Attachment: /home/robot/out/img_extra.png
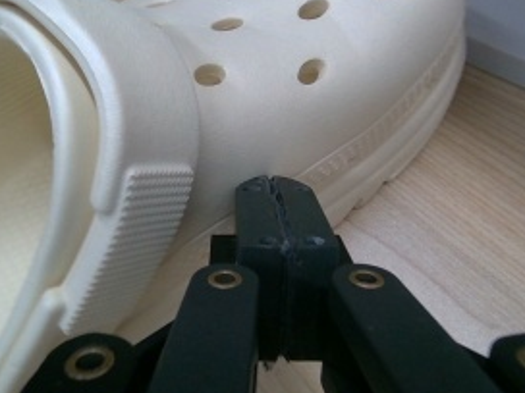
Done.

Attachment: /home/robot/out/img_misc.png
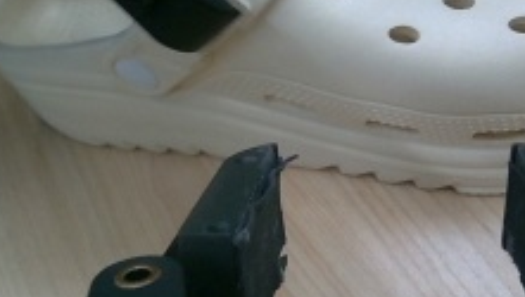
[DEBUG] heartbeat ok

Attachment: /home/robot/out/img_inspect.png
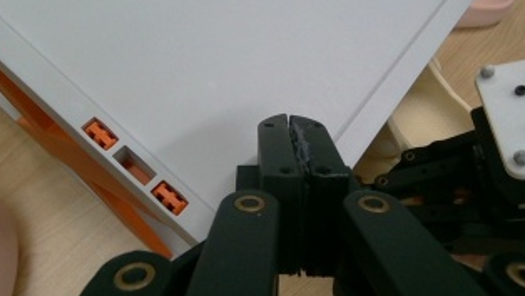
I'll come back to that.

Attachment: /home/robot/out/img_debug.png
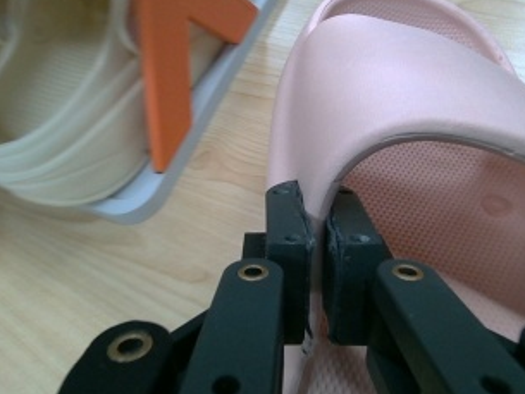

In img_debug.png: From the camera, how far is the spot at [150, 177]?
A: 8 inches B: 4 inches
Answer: A
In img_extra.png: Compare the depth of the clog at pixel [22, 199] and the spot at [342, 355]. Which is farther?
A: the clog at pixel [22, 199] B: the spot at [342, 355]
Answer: A
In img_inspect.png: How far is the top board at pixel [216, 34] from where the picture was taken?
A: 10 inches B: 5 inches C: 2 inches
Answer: B
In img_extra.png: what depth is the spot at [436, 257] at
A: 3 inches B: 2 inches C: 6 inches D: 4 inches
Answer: C
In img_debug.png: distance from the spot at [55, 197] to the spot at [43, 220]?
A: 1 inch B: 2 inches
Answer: B
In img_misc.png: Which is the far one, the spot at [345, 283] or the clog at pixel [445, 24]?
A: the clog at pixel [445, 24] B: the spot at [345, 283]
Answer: B
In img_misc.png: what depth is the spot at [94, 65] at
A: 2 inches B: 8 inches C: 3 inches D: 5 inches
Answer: B
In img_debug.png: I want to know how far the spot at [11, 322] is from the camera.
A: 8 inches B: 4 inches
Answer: A
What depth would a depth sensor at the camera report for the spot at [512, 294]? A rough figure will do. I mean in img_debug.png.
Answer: 4 inches
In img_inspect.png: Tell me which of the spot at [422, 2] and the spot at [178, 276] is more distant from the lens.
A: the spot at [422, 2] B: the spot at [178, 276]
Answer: A
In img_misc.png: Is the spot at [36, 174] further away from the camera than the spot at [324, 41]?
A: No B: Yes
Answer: B
